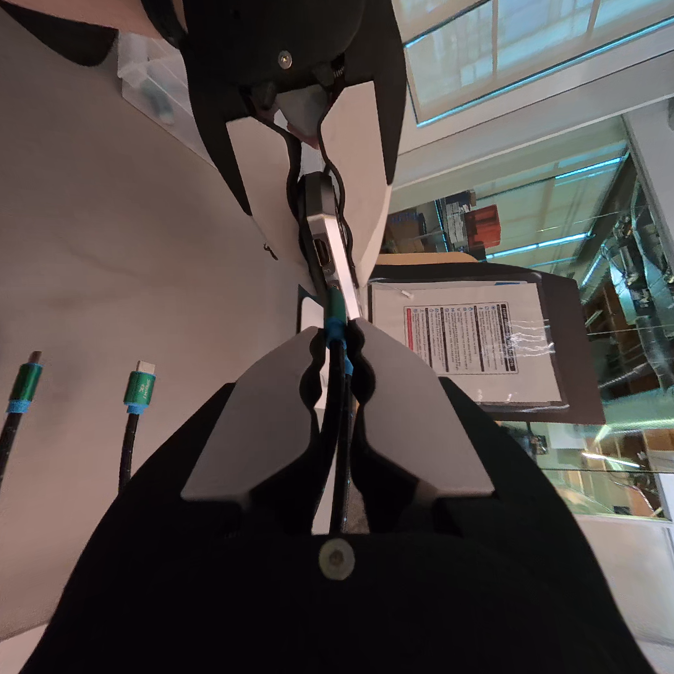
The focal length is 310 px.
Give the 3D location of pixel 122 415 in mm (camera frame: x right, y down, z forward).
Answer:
(-208, 77, 299)

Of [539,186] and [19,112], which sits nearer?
[19,112]

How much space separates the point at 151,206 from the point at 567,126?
3.621 meters

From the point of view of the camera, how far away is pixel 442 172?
3111 mm

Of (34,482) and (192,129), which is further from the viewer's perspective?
(192,129)

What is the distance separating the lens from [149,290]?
1.127 feet

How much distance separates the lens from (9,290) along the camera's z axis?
240 millimetres

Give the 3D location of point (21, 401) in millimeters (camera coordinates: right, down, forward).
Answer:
(-201, 42, 199)

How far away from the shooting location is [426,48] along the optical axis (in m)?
2.562

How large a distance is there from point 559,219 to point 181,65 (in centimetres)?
562.6

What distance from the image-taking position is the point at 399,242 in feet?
12.511

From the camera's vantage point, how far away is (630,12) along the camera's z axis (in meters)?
2.344

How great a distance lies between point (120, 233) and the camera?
32.4cm

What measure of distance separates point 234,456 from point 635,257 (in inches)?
190.65

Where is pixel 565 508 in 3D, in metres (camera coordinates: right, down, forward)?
(0.045, 0.034, 0.059)

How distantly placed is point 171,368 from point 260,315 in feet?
0.600

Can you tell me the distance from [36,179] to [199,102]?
0.760 feet

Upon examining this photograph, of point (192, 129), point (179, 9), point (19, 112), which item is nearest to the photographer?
point (179, 9)

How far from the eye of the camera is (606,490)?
3.316 metres

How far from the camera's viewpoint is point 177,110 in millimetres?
367

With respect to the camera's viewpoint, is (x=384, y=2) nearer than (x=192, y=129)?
Yes

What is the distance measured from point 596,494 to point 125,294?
4.690 metres

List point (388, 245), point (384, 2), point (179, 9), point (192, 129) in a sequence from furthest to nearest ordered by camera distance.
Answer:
point (388, 245) → point (192, 129) → point (179, 9) → point (384, 2)
